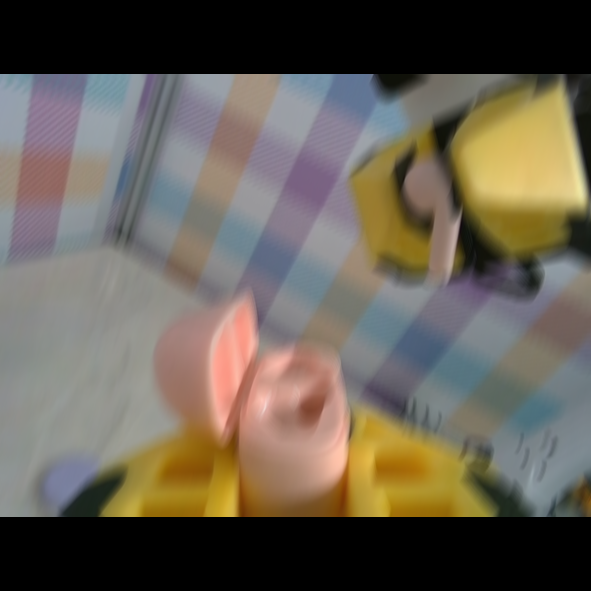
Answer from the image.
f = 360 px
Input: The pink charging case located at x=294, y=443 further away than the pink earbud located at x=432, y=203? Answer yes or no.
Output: No
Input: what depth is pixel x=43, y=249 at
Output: 65.4 cm
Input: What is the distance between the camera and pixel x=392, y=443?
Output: 6.9 cm
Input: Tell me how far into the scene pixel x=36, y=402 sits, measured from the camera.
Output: 39.5 cm
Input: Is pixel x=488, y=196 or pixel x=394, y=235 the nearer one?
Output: Pixel x=488, y=196
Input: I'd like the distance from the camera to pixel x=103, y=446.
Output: 38.9 cm
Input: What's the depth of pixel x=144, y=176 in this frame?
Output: 76.6 cm
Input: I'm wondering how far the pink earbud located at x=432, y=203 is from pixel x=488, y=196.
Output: 1.3 cm
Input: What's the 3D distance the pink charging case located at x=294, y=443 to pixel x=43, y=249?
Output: 75.6 cm
